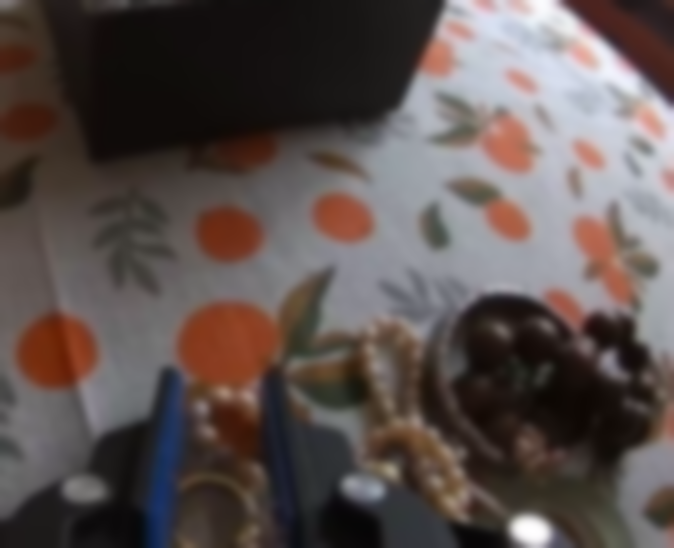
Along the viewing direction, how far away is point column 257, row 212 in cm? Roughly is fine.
17 cm
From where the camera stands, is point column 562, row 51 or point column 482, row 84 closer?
point column 482, row 84
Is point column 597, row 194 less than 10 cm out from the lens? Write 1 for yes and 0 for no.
0
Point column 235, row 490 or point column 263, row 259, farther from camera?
point column 263, row 259
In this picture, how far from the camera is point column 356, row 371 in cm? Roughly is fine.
15 cm
